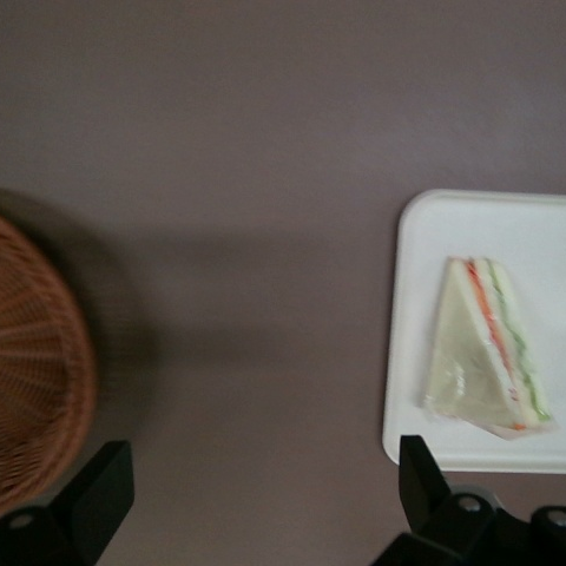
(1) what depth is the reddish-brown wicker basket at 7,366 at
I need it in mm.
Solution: 408 millimeters.
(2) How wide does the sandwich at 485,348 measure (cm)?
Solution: Looks like 9.2 centimeters.
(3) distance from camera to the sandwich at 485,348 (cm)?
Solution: The camera is 42.8 centimeters from the sandwich at 485,348.
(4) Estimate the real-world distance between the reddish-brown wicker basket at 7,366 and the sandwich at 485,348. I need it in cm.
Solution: They're about 43.6 centimeters apart.
